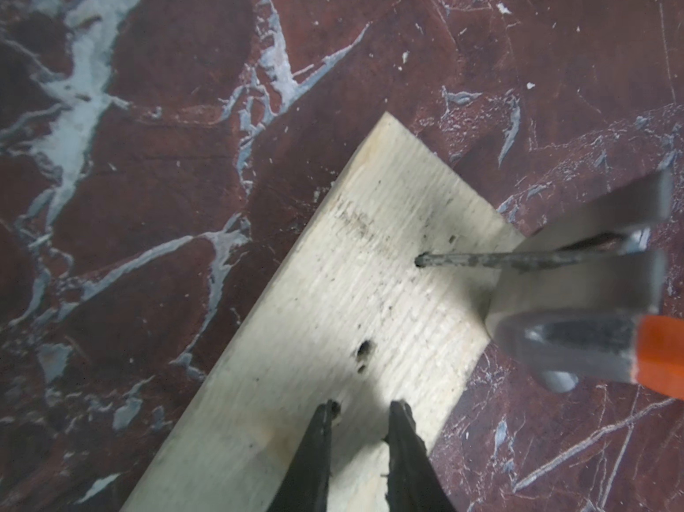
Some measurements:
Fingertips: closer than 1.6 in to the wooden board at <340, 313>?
yes
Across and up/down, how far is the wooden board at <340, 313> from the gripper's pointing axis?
left 0.3 in, up 1.0 in
